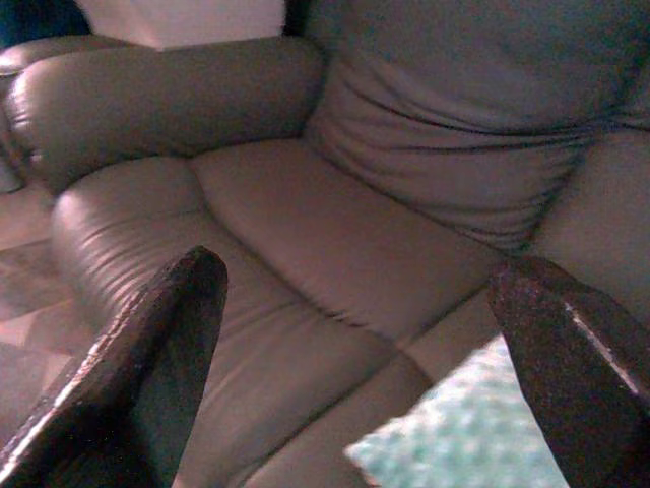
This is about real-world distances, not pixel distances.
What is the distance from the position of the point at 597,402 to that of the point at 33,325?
1.223 m

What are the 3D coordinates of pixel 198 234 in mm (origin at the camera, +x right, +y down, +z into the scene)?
(-184, -9, 604)

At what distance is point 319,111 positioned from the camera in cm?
86.4

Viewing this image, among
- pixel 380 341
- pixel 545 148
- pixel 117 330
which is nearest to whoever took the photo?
pixel 117 330

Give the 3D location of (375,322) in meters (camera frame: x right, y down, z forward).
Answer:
(0.063, 0.102, 0.510)

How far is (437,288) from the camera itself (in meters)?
0.566

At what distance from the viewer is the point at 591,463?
0.068 m

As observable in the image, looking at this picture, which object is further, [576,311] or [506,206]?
[506,206]

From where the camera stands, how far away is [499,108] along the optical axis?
62.0 centimetres

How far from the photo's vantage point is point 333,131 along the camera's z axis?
81.8 cm

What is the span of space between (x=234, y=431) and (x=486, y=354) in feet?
0.793

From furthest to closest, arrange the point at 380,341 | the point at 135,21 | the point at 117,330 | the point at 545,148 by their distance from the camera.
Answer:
the point at 135,21
the point at 545,148
the point at 380,341
the point at 117,330

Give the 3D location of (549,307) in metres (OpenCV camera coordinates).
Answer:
(0.042, 0.013, 0.077)

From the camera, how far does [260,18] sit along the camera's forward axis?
0.907 metres

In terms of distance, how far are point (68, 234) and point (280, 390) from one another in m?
0.427

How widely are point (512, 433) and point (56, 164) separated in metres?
0.713

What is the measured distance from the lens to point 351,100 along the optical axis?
783 millimetres

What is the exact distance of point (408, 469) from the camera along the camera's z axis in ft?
0.962

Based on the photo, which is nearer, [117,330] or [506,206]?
[117,330]

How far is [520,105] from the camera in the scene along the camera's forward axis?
0.605 meters

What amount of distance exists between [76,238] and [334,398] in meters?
0.444

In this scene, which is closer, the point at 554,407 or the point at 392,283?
the point at 554,407

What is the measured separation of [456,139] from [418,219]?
0.141 meters
